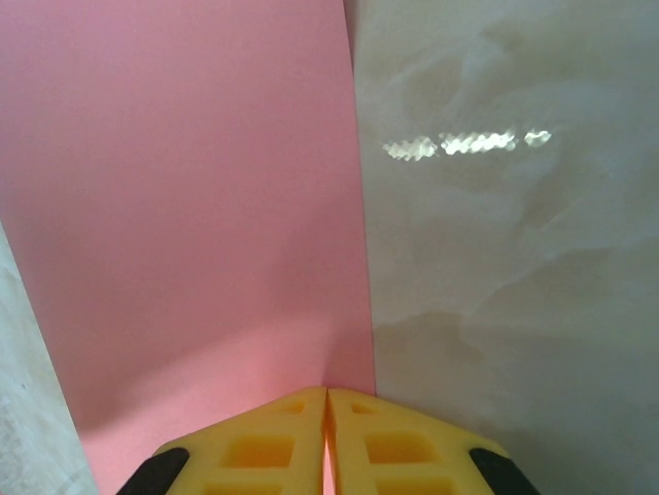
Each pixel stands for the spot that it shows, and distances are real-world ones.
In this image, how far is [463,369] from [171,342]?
0.076 meters

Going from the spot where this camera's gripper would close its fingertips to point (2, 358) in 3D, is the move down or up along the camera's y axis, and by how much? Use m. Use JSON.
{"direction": "down", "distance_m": 0.023}

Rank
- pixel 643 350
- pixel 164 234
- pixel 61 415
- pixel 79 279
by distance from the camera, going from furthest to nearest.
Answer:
pixel 61 415
pixel 79 279
pixel 164 234
pixel 643 350

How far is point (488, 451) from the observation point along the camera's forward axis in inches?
2.45

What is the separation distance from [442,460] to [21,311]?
0.200 m

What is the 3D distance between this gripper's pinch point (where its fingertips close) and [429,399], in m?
0.025

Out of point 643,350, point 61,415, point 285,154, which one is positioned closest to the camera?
point 643,350

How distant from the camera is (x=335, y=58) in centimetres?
6.8

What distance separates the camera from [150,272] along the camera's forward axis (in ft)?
0.342

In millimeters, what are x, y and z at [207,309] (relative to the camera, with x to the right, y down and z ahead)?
(-30, 14, 99)

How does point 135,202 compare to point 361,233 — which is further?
point 135,202

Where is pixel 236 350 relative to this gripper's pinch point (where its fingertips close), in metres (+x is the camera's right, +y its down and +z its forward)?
(-0.023, -0.011, 0.006)

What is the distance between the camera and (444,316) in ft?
0.233

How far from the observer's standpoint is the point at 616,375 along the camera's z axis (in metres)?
0.059

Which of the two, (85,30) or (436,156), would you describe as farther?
(85,30)

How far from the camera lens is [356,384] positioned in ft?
0.281

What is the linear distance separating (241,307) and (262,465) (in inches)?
1.37

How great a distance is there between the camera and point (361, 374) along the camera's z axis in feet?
0.277

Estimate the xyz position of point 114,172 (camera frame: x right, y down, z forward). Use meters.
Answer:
(-0.053, -0.020, 0.099)

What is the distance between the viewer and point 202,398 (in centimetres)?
11.1

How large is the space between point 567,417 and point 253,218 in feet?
0.219

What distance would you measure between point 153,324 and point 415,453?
76mm

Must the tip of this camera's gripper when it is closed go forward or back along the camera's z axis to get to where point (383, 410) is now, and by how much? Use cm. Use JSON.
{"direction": "back", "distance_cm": 1.7}

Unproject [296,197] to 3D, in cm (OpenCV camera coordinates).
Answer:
(-0.7, -1.1, 7.9)

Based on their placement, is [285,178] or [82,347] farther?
[82,347]

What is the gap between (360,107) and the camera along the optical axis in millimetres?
69

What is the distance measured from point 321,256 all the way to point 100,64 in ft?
0.223
